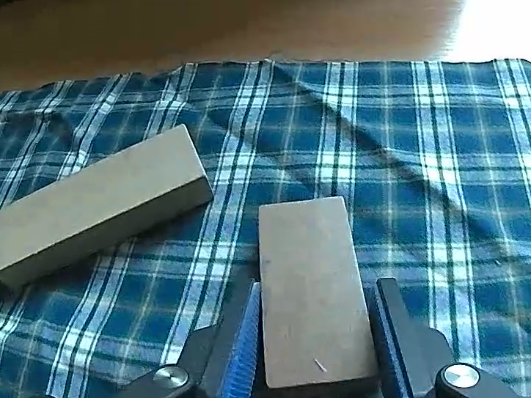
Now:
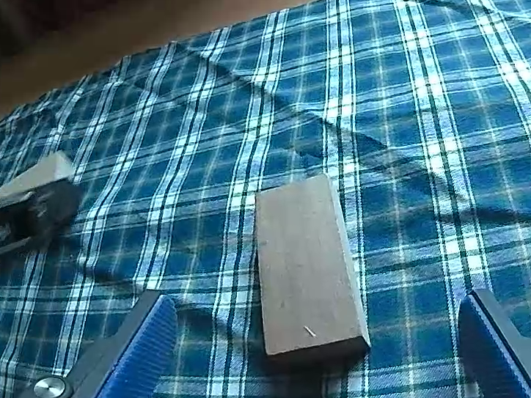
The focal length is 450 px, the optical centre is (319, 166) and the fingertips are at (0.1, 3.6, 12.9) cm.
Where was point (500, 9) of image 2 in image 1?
out of view
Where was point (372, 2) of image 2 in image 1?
out of view
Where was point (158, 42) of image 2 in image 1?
[240, 54]
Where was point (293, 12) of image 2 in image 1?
[449, 70]
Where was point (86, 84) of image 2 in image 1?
[122, 89]
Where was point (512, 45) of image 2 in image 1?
out of view
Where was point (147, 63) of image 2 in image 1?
[227, 85]
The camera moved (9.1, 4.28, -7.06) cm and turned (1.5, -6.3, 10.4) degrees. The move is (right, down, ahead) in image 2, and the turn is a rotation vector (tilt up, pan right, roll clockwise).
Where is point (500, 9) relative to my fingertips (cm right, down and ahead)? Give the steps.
Match in image 1: out of view, so can't triangulate
Estimated depth ≈ 20.5 cm
Right of the camera ≈ 9.2 cm
Down from the camera ≈ -8.0 cm
Offset = (right, down, depth) - fingertips = (9.2, -8.0, 20.5) - (0.1, 3.6, 12.9) = (9.1, -11.6, 7.6) cm
Between the fingers? no
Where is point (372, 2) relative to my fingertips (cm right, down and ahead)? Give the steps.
Match in image 1: out of view, so can't triangulate
Estimated depth ≈ 24.3 cm
Right of the camera ≈ 3.0 cm
Down from the camera ≈ -9.4 cm
Offset = (right, down, depth) - fingertips = (3.0, -9.4, 24.3) - (0.1, 3.6, 12.9) = (2.9, -13.0, 11.4) cm
Between the fingers? no
